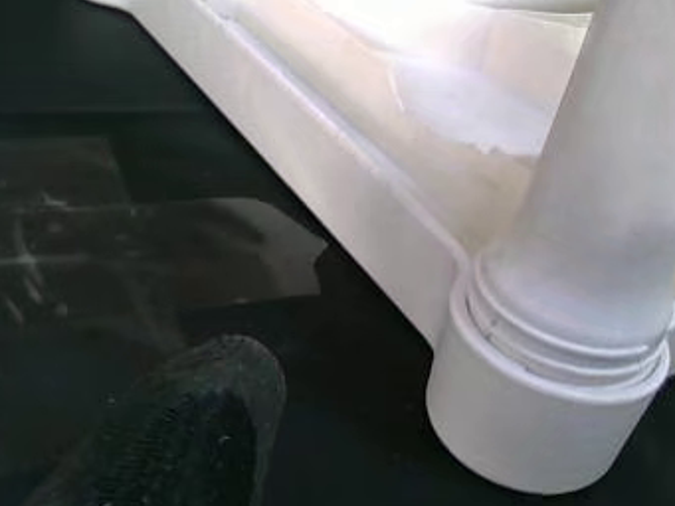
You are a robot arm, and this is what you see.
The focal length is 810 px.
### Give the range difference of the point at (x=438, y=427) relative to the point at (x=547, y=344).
27 mm.

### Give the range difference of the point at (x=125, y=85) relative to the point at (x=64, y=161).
52 mm.

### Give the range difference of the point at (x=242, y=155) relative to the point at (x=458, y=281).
107 mm.

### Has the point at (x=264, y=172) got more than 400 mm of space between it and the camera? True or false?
False.

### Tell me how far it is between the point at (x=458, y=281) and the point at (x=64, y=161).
146 mm.

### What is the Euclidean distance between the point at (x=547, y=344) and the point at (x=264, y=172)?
146 mm.

